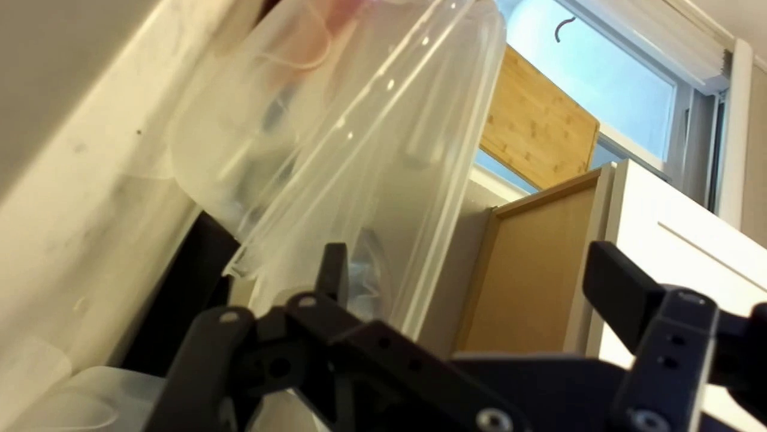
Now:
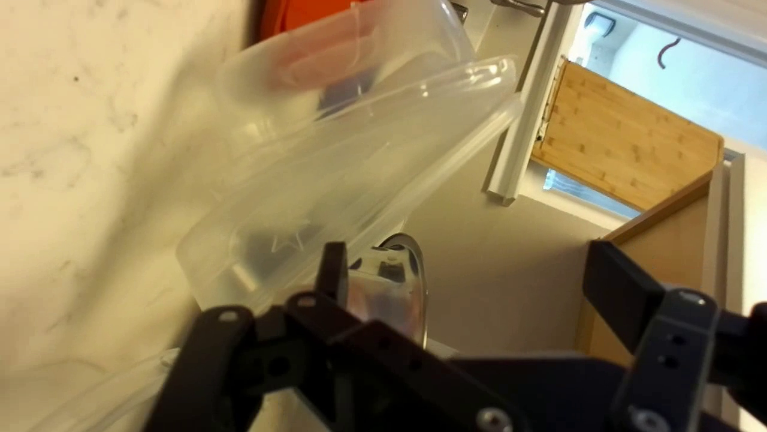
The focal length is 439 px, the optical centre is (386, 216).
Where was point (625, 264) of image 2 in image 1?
on the gripper
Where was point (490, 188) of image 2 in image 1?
[408, 151]
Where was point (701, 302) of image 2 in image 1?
on the gripper
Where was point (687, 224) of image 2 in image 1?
[573, 208]
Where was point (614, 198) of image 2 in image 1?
[510, 169]
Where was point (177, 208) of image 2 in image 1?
[167, 219]
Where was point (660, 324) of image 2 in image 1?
on the gripper
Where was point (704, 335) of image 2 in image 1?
on the gripper
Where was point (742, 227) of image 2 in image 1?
[619, 222]
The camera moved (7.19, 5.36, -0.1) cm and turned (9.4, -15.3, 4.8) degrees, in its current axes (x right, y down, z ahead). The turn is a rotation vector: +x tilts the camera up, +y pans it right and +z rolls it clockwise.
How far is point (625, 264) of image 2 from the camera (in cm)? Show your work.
In image 1: it moves with the camera, so can't triangulate
Depth ~ 13.8 cm
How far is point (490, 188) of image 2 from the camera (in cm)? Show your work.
In image 1: (408, 151)
Lens distortion: small
With the camera's turn undone = (408, 151) rotated by (-9.4, 15.3, -4.8) degrees = (526, 216)
Disparity in x = 526 - 490 = 36 px
Pixels from centre = 526 - 386 = 140 px
Depth = (focal length * move right - pixels from centre * move ahead) / disparity = (439 * 7.19 - 140 * (-0.1)) / 36 = (3156.41 - (-14)) / 36 = 3170.41 / 36 = 88.1 cm
